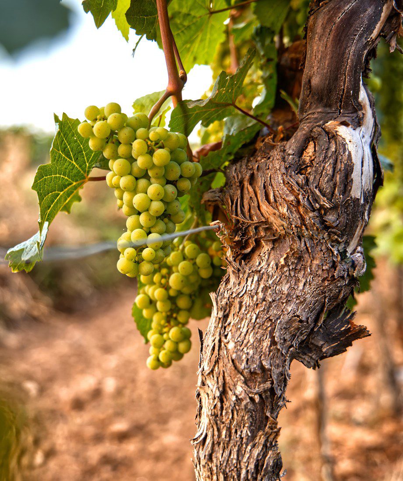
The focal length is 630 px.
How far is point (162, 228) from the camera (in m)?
0.54
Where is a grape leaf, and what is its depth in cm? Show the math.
Location: (56, 187)
Edges: (21, 269), (79, 120)
Apparent span = sqrt((79 - 21)^2 + (269 - 120)^2) = 160 px
Actual span ≈ 14.4 cm
Depth = focal length * actual span / apparent span = 630 * 14.4 / 160 = 56.7 cm
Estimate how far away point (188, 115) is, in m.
0.58
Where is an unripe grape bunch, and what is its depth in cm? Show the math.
Location: (141, 181)
Edges: (116, 103), (158, 263)
Apparent span = sqrt((158 - 116)^2 + (263 - 103)^2) = 165 px
Actual span ≈ 14.1 cm
Depth = focal length * actual span / apparent span = 630 * 14.1 / 165 = 53.8 cm
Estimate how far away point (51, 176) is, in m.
0.57
